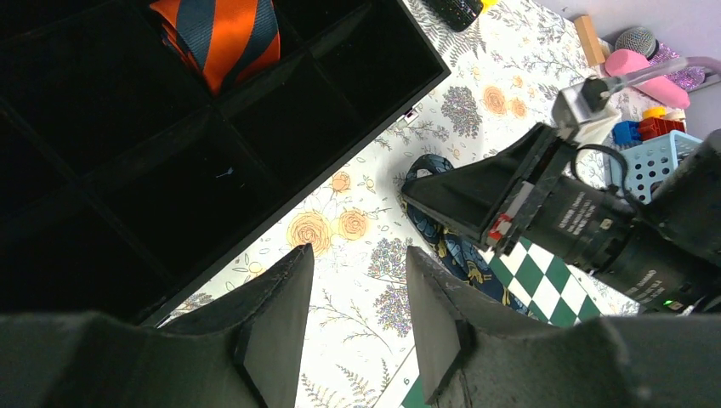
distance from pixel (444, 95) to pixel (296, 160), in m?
0.199 m
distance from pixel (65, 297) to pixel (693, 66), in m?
0.930 m
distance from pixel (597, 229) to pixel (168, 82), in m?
0.302 m
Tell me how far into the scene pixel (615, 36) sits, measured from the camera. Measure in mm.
597 mm
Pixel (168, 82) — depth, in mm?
238 mm
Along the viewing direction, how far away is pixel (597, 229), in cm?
24.4 cm
